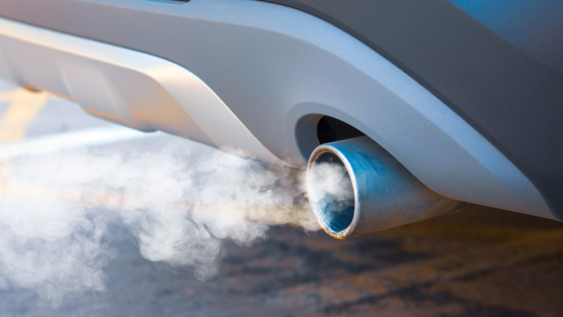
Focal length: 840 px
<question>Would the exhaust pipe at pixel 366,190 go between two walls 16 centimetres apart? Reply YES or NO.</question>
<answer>YES</answer>
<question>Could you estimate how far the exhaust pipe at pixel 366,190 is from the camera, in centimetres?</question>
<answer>about 66.9 centimetres</answer>
